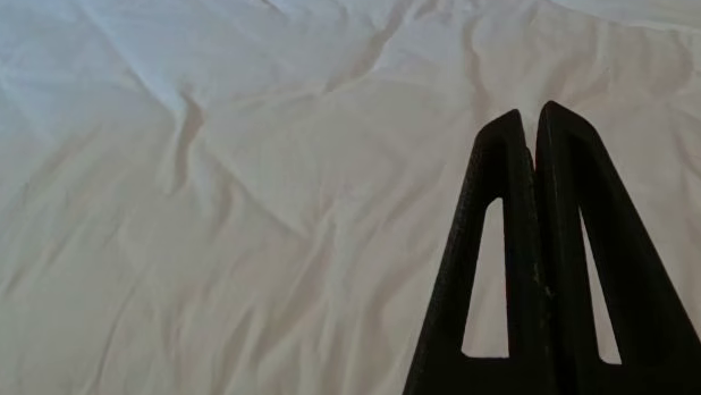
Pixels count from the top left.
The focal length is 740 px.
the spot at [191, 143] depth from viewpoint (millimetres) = 649
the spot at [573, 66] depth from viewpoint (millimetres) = 664
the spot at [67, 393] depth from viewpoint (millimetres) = 520
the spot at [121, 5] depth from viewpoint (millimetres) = 837
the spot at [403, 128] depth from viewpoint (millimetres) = 628
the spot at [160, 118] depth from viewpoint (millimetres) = 680
